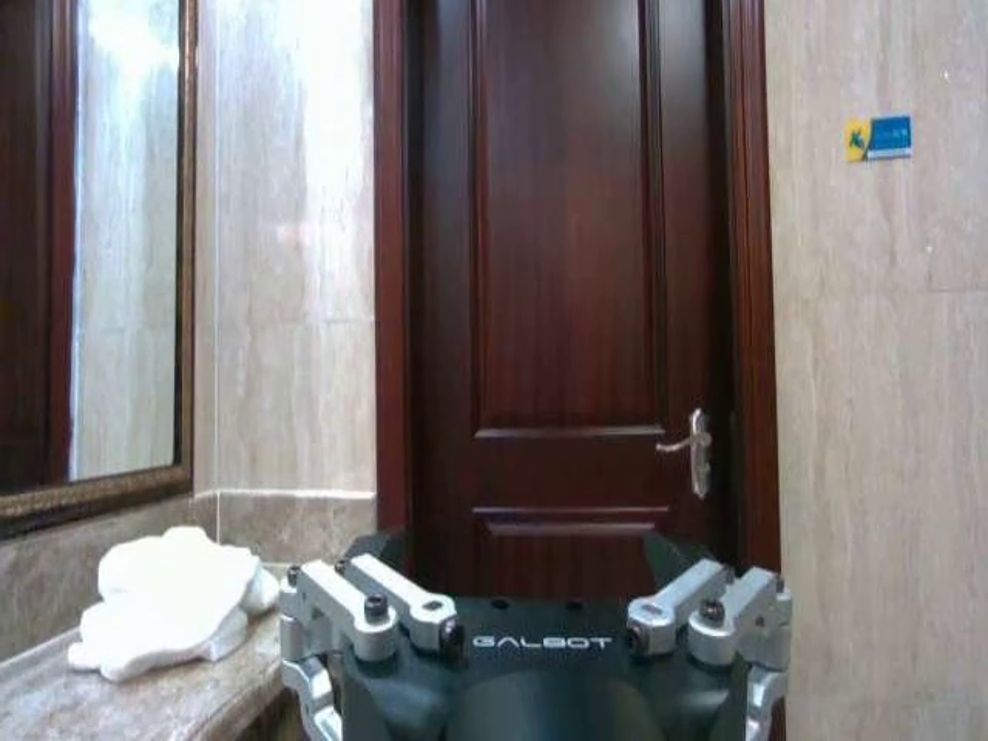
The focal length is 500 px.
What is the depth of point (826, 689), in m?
0.988
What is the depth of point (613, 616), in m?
0.133
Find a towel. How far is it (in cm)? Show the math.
Position in the image: (170, 599)
Endpoints: (152, 536), (181, 663)
Size in pixels = √((181 - 152)² + (663 - 536)²) = 130 px
Real size ≈ 18.7 cm
Depth = focal length × real size / size in pixels = 500 × 18.7 / 130 = 71.9 cm
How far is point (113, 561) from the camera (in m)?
0.757
